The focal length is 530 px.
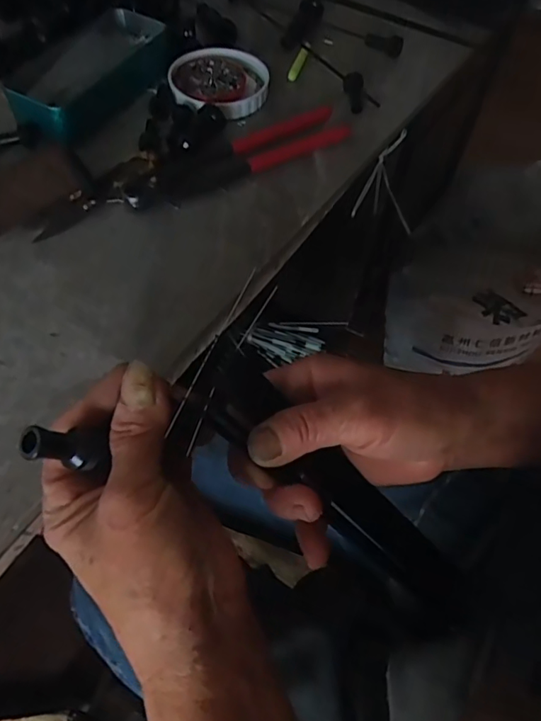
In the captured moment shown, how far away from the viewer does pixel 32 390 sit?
321mm

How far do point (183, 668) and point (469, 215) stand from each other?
106.5 centimetres

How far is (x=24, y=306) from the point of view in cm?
35.4

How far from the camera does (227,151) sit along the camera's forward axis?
1.428ft

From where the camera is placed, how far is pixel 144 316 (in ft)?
1.16

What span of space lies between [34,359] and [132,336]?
6.2 cm

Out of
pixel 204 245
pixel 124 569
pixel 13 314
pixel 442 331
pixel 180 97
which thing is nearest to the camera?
pixel 124 569

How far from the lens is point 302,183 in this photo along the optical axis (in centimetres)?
43.2

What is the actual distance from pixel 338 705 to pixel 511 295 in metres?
0.70

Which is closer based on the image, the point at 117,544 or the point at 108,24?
the point at 117,544

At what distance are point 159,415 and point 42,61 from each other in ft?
1.41

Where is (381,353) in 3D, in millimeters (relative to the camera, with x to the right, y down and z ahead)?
(267, -16, 1264)

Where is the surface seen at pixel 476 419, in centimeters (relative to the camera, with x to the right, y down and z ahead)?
(10.5, 3.0, 26.7)

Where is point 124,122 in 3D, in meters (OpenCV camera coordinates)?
(-0.133, -0.217, 0.478)

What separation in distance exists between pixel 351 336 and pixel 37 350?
3.111 feet

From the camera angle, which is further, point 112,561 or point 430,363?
point 430,363

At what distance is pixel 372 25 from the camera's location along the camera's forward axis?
0.58 m

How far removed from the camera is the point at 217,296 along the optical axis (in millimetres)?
363

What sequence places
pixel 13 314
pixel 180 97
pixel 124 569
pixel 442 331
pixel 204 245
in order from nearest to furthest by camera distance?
pixel 124 569 → pixel 13 314 → pixel 204 245 → pixel 180 97 → pixel 442 331

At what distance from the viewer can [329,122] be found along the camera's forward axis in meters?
0.47

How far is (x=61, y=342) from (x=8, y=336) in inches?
1.39

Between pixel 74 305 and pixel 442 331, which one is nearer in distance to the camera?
pixel 74 305

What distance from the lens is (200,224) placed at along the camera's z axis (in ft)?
1.32
